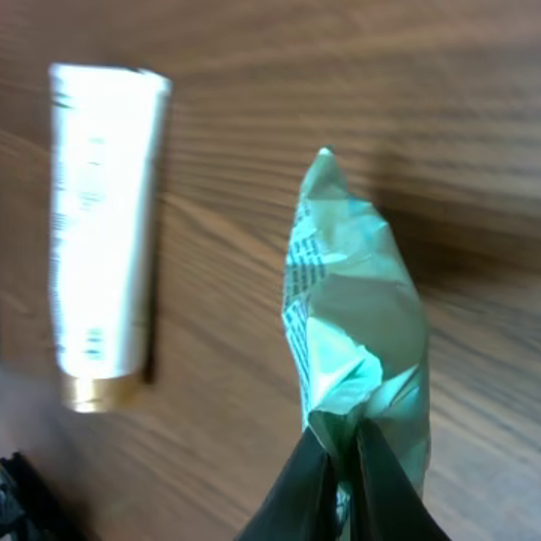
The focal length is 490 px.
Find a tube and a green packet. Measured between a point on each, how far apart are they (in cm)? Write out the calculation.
Tube: pixel (108, 98), depth ≈ 28.4 cm
Green packet: pixel (355, 322), depth ≈ 9.6 cm
Offset across the image ≈ 17.8 cm
Depth offset = 28.4 − 9.6 = 18.8 cm
Distance = √(offset across the image² + depth offset²) = √(17.8² + 18.8²) = 25.9 cm
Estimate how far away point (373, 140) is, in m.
0.200
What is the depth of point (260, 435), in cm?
27.7
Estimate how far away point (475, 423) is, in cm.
19.2
